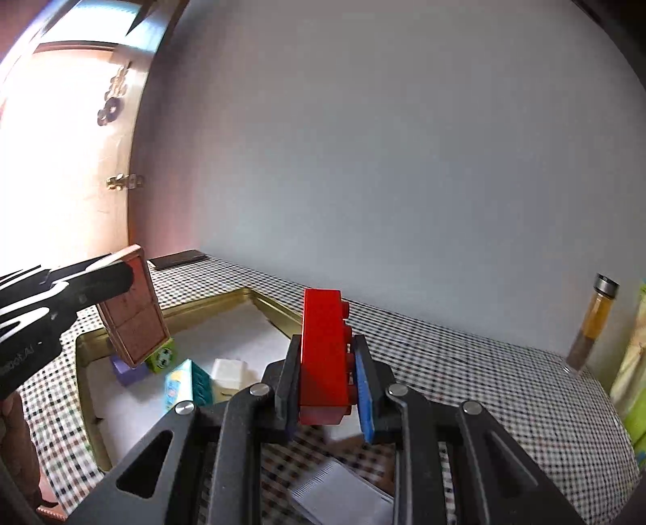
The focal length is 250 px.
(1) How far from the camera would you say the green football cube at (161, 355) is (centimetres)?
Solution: 22.3 cm
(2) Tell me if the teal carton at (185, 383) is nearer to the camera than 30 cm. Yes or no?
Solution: yes
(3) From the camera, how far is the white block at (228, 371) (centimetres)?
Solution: 23.2 cm
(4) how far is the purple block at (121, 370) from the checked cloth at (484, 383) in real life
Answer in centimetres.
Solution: 47.6 cm
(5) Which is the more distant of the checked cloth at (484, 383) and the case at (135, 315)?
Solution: the checked cloth
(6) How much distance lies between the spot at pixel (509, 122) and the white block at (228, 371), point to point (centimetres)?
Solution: 61.2 cm
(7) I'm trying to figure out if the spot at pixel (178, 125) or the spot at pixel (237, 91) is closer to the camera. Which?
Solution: the spot at pixel (237, 91)
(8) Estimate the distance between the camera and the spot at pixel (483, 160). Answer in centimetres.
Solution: 35.6 cm
